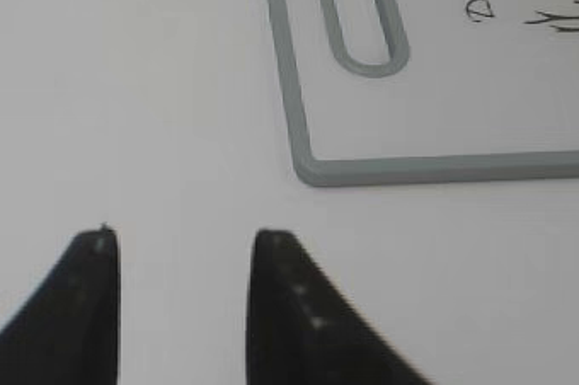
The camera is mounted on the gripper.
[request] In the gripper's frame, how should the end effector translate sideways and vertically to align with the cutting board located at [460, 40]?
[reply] right: 5.8 in, down: 2.5 in
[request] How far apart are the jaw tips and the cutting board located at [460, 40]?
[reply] 13.9 in
